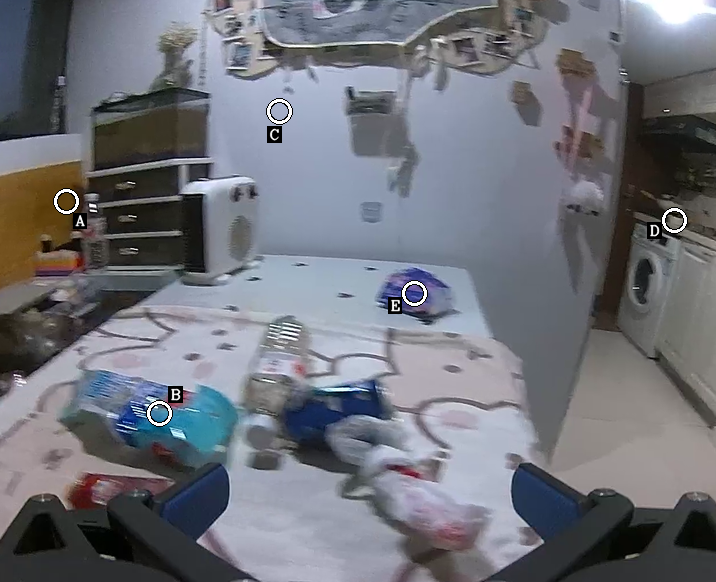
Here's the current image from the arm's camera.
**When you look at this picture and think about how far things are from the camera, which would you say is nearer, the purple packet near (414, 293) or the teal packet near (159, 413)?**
the teal packet

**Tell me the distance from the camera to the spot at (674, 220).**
around 2.296m

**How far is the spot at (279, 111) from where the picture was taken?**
around 1.130m

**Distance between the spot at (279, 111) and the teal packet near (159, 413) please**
around 0.991m

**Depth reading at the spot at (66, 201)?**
around 1.192m

